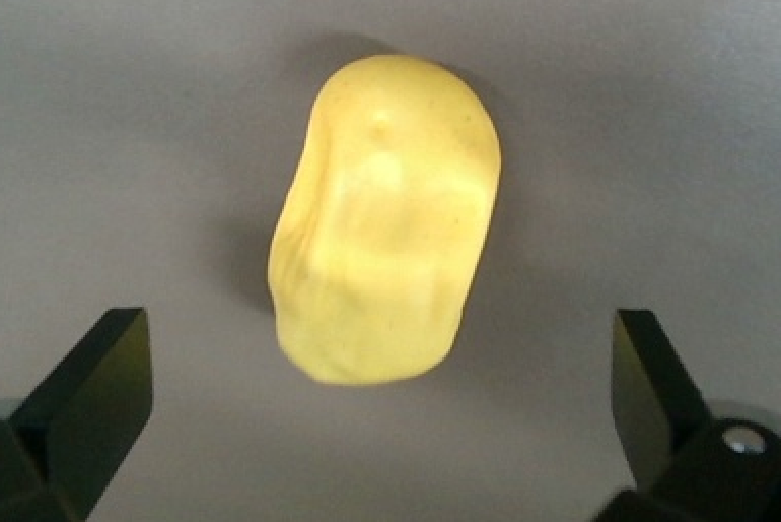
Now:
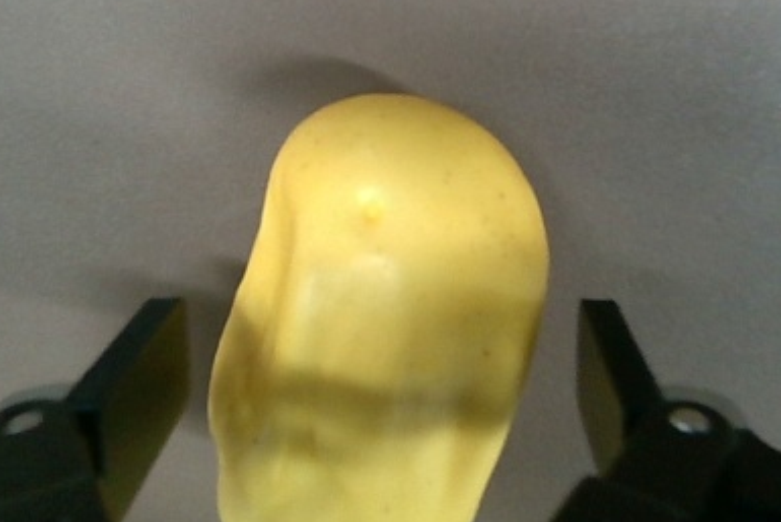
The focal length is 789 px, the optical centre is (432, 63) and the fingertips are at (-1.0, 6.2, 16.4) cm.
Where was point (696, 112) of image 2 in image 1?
[615, 72]
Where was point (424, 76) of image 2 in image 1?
[420, 45]
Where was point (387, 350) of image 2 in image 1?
[391, 216]
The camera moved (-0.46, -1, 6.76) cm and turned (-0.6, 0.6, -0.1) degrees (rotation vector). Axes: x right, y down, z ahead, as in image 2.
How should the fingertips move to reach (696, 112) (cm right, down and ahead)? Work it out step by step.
Same point in image 1: (615, 72)
Lens distortion: small
Without the rotation = (615, 72) rotated by (0.6, -0.6, 0.1) degrees = (606, 64)
Disparity in x = 606 − 696 = -90 px
Pixels from centre = 606 − 432 = 174 px
Depth = (focal length × move right − pixels from centre × move ahead) / disparity = (789 × (-0.46) − 174 × 6.76) / (-90) = (-362.94 − 1176.24) / (-90) = -1539.18 / (-90) = 17.1 cm
Right of the camera = (x − centre x) × depth / focal length = (696 − 432) × 17.1 / 789 = 5.7 cm
Down from the camera = (y − centre y) × depth / focal length = (112 − 63) × 17.1 / 789 = 1.1 cm
From the fingertips = (right, down, depth) − fingertips = (5.7, 1.1, 17.1) − (-1.0, 6.2, 16.4) = (6.7, -5.1, 0.7) cm
Would the fingertips close on that exact spot? no
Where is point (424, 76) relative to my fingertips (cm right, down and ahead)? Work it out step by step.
Same point in image 1: (420, 45)
Lens distortion: small
Without the rotation = (420, 45) rotated by (0.6, -0.6, 0.1) degrees = (412, 37)
Disparity in y = 37 − 76 = -39 px
Pixels from centre = 37 − 63 = -26 px
Depth = (focal length × move down − pixels from centre × move ahead) / disparity = (789 × (-1) − (-26) × 6.76) / (-39) = (-789 − (-175.76)) / (-39) = -613.24 / (-39) = 15.7 cm
Right of the camera = (x − centre x) × depth / focal length = (424 − 432) × 15.7 / 789 = -0.2 cm
Down from the camera = (y − centre y) × depth / focal length = (76 − 63) × 15.7 / 789 = 0.3 cm
From the fingertips = (right, down, depth) − fingertips = (-0.2, 0.3, 15.7) − (-1.0, 6.2, 16.4) = (0.8, -5.9, -0.7) cm
Would the fingertips close on that exact spot? no
